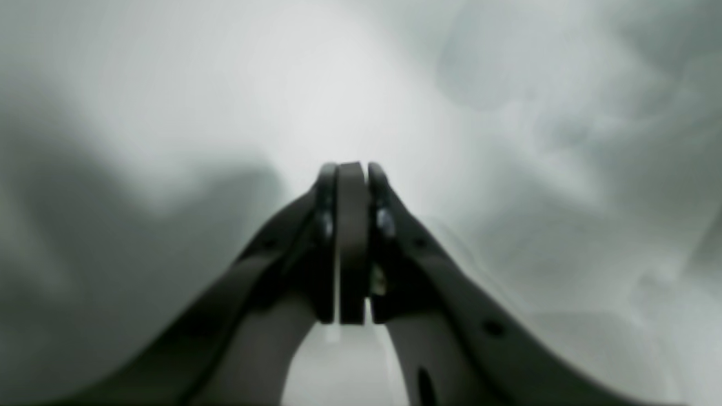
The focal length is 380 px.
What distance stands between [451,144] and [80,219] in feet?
0.67

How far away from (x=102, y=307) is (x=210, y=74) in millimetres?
139

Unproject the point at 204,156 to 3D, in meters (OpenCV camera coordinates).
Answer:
(-0.081, -0.024, 0.188)

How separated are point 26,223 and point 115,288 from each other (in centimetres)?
6.7

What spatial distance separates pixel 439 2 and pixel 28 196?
0.24 metres

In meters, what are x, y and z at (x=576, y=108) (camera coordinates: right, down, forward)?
(0.085, -0.037, 0.149)

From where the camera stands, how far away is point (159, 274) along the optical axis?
195 mm

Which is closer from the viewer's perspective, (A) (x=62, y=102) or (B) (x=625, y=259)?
(B) (x=625, y=259)

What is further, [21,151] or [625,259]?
[21,151]

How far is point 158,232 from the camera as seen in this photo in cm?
19.4

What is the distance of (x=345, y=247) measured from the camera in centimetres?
9.4

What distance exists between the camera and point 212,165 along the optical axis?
0.19 meters

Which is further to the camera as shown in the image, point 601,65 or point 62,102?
point 62,102

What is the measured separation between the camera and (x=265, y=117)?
0.18 meters

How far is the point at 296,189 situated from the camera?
0.18m

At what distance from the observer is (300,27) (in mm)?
174

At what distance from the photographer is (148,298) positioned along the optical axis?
196 mm

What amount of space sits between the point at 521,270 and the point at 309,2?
0.501 feet

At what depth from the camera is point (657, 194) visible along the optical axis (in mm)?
145

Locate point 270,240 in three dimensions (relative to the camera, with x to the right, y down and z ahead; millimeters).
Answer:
(-21, 9, 85)

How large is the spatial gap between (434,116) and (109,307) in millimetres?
197
